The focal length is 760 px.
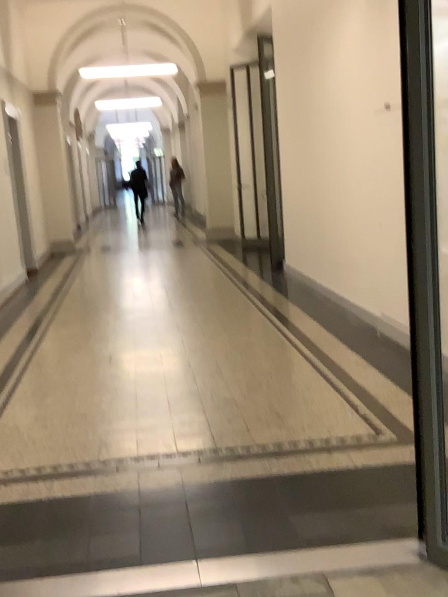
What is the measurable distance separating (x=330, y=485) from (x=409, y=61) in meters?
1.79

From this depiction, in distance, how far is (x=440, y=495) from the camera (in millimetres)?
2642

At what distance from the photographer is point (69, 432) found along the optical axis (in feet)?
13.6

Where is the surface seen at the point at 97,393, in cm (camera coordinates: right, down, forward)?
(-80, 60, 478)

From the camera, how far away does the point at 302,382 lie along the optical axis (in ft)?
15.7

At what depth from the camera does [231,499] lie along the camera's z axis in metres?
3.23

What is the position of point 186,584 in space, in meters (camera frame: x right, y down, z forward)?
(-0.13, 0.97, 2.61)

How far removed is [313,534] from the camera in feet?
9.48

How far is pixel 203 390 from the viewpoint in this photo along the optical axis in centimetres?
471

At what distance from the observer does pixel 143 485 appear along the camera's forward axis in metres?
3.42

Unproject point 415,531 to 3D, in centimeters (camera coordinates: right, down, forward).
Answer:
(68, 82, 273)

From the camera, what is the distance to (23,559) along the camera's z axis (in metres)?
2.83

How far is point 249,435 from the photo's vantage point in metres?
3.93
